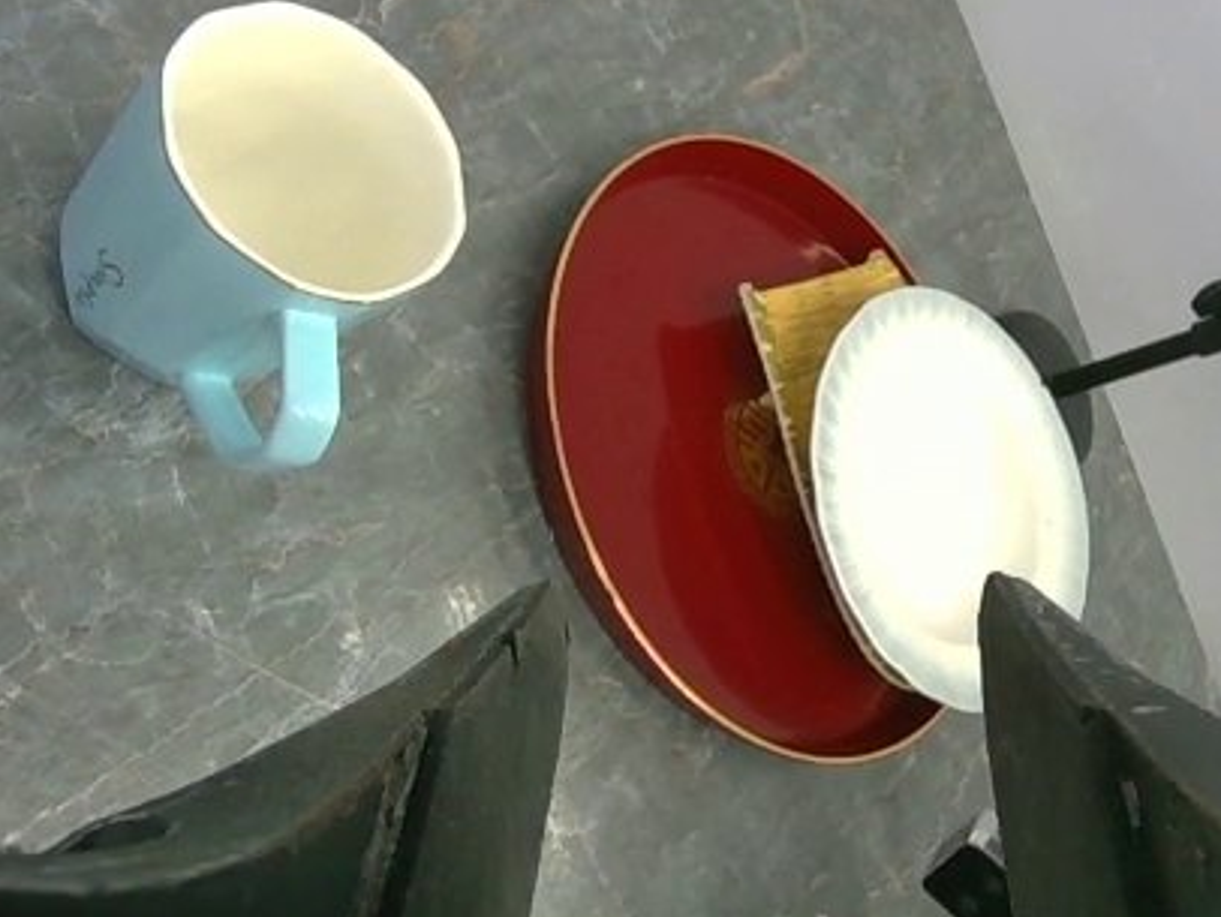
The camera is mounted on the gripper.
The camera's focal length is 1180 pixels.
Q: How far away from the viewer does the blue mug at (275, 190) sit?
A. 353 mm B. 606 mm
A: A
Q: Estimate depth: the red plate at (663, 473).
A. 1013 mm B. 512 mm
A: B
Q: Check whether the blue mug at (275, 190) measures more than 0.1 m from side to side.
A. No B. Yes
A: A
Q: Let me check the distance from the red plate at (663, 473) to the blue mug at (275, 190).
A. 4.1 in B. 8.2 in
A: B
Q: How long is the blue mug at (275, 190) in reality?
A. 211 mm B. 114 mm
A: B
